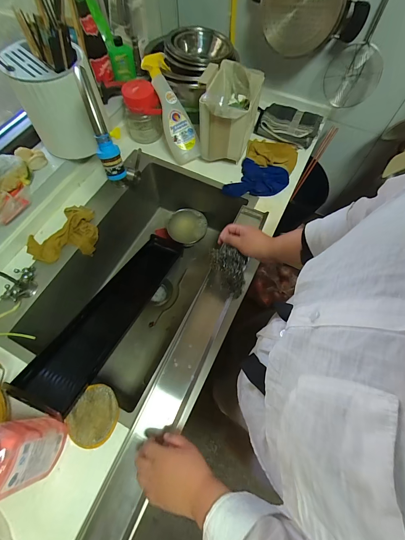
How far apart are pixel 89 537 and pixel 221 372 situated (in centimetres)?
52.4

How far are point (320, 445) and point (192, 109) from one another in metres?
0.931

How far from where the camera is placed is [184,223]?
0.925 metres

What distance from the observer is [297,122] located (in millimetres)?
936

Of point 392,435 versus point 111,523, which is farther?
point 111,523

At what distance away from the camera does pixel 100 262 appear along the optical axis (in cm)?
90.2

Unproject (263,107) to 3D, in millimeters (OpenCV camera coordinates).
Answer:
(236, -628, 1023)

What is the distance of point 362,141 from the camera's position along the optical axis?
3.355 feet

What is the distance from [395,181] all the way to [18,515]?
34.17 inches

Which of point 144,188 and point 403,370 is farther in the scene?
point 144,188

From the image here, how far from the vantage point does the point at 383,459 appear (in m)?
0.140

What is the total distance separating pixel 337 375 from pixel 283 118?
3.277 ft

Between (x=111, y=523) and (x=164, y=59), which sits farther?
(x=164, y=59)

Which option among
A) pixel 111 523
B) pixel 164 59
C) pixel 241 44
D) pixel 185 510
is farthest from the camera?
pixel 241 44

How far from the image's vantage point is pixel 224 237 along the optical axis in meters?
0.613

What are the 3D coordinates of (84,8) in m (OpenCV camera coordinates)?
(-0.287, -0.634, 0.642)

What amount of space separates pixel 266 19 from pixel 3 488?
1169 mm

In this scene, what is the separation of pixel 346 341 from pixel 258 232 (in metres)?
0.400

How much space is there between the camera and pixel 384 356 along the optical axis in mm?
173

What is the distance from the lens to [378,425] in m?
0.150

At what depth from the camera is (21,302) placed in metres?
0.642

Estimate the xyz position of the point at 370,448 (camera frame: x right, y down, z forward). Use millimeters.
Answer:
(93, 99, 147)

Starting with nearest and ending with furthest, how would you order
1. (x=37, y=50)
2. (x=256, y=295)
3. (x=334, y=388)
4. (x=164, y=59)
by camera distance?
(x=334, y=388) < (x=37, y=50) < (x=164, y=59) < (x=256, y=295)
